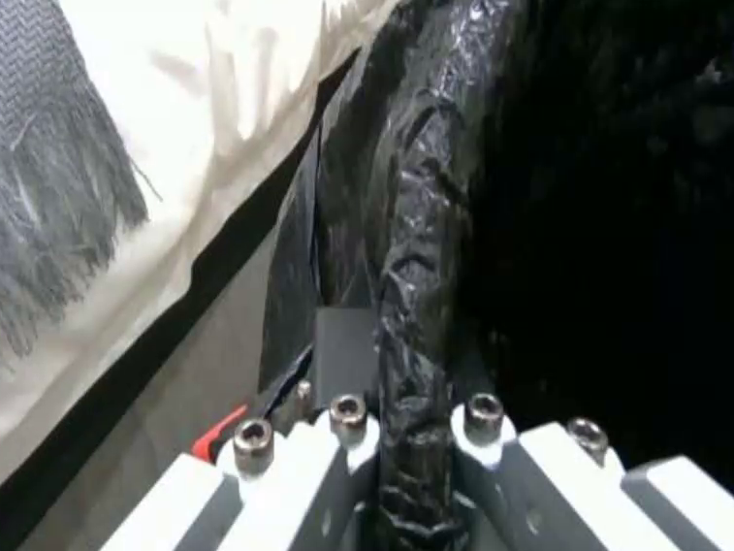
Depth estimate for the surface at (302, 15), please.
0.599 metres
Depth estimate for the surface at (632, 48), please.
0.160 metres
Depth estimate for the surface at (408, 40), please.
0.125 metres
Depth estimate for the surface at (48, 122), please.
0.332 metres
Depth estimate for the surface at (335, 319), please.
0.118 metres
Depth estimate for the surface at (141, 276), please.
0.417 metres
